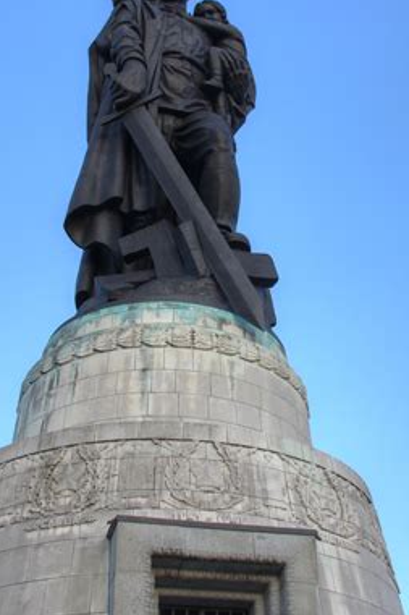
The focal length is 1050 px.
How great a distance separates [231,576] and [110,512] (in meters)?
1.81

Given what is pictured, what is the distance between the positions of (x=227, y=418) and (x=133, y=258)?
4355 mm

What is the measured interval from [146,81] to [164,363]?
6639 millimetres

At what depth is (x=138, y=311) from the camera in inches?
684

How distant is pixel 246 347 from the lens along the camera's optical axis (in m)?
17.2

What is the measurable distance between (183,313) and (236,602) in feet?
16.4

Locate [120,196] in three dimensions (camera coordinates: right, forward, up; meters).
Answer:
(-1.59, 19.88, 2.09)

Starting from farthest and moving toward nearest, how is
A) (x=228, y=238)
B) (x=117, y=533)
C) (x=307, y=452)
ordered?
(x=228, y=238), (x=307, y=452), (x=117, y=533)

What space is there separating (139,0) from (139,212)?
519 centimetres

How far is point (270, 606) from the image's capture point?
1371cm

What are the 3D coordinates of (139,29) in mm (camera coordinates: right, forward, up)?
(-1346, 21466, 5733)

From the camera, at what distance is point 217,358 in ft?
55.0

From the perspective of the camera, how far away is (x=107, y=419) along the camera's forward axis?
15900mm

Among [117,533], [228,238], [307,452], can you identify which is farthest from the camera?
[228,238]

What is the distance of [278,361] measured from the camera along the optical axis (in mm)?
17795

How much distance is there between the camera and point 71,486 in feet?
48.2

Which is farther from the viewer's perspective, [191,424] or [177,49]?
[177,49]

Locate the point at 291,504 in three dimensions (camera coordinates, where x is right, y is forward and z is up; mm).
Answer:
(1217, 14967, -2718)

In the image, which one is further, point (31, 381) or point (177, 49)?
point (177, 49)

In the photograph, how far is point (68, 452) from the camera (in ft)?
49.4

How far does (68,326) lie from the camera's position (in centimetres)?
1806

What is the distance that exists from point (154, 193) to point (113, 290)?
8.21ft
